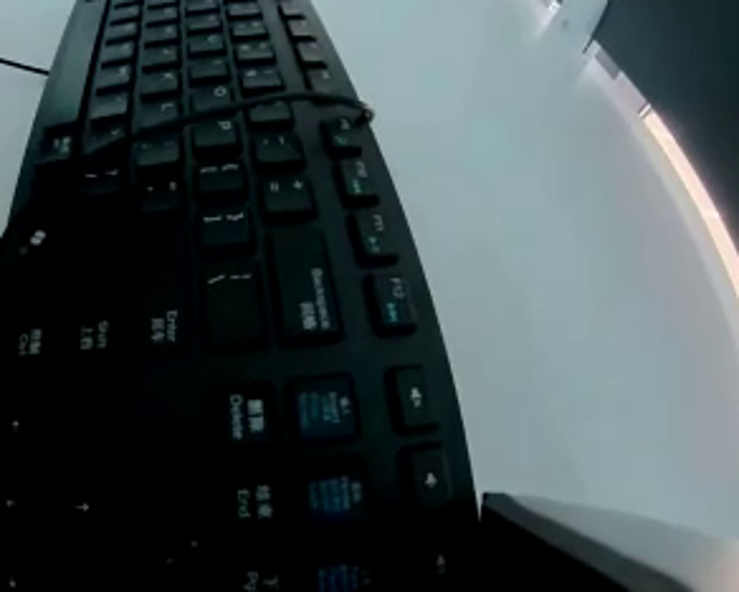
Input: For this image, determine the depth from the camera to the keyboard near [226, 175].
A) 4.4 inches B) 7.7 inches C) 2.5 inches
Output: A
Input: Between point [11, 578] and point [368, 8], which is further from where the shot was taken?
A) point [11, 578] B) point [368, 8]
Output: B
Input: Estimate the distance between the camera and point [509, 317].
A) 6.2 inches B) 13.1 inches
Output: A
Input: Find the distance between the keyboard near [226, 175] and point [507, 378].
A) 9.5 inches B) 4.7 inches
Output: B
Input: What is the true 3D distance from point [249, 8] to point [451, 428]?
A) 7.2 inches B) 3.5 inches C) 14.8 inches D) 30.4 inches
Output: A
